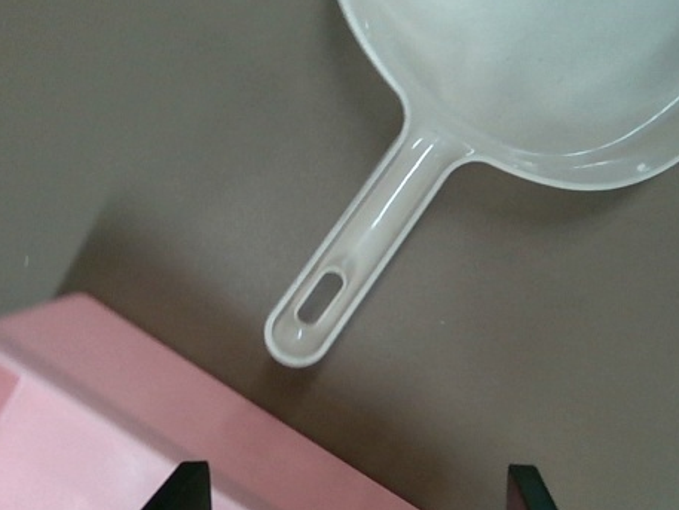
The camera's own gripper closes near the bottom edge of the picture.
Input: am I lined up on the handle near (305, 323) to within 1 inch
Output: no
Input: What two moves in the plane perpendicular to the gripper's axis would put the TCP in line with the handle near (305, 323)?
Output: left: 1.3 inches, then up: 1.3 inches
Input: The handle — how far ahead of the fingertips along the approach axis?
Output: 4.7 inches
